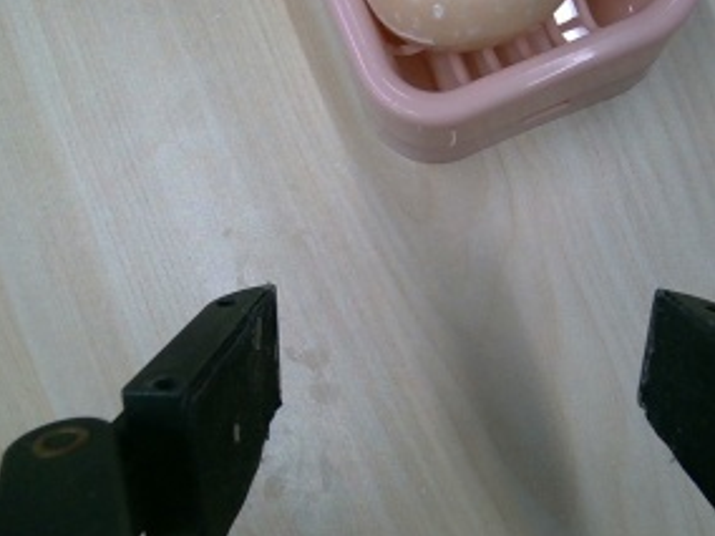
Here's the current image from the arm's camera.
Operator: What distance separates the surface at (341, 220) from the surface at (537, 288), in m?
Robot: 0.060
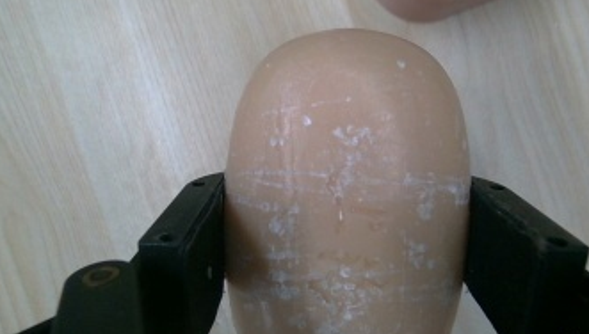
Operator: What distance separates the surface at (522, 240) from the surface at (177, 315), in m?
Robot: 0.064
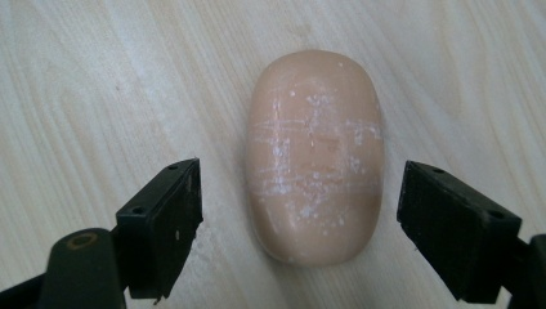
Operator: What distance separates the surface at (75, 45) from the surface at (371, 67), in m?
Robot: 0.144
